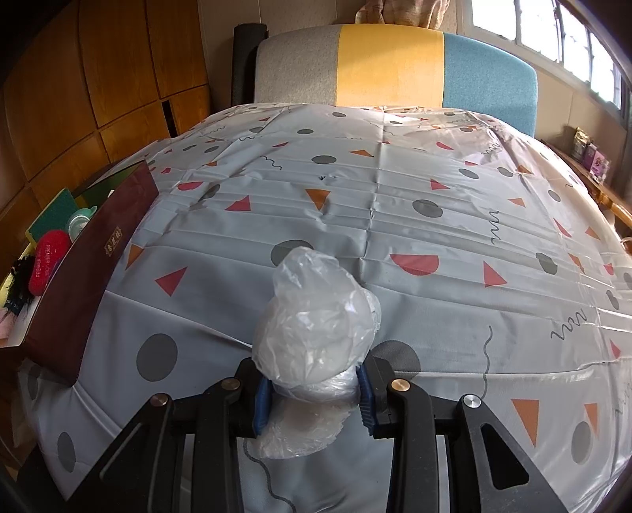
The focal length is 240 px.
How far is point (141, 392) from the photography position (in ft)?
0.336

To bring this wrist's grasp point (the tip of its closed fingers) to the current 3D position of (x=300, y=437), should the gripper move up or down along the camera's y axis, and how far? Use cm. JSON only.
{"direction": "down", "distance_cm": 2.7}

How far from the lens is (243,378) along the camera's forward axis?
0.080 metres

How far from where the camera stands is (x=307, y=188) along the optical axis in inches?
9.15

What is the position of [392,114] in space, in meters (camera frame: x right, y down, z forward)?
(0.211, -0.433, 0.524)

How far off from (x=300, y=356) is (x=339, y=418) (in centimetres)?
3.1

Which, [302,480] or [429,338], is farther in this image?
[429,338]

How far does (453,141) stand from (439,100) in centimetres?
42.9

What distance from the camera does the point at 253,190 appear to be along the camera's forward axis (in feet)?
0.770

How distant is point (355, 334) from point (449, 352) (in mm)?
72

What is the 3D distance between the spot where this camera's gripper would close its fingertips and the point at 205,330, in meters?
0.066

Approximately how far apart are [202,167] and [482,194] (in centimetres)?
37.7

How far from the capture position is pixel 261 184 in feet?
0.799

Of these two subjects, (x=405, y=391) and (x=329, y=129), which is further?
(x=329, y=129)

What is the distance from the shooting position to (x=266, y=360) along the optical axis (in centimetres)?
8.4

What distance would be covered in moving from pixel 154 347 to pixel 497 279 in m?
0.245

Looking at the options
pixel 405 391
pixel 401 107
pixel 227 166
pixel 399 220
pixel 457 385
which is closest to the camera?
pixel 405 391

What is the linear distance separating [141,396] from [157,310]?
0.062m

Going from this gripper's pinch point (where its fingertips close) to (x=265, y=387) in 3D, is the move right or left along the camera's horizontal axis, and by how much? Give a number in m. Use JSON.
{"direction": "left", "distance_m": 0.018}

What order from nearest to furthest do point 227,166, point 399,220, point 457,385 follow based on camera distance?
1. point 457,385
2. point 399,220
3. point 227,166

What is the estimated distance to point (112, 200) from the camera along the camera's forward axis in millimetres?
168

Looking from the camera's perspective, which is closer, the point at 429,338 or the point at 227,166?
the point at 429,338

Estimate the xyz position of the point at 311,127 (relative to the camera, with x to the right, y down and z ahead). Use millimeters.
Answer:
(-5, -298, 423)

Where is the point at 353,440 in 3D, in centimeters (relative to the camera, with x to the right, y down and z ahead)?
(1.8, 7.6, 9.2)

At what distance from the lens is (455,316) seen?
0.133m

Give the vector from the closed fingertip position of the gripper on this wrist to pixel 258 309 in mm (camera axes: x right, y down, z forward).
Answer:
(-34, -16, 13)

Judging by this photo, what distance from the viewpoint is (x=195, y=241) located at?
0.614 ft
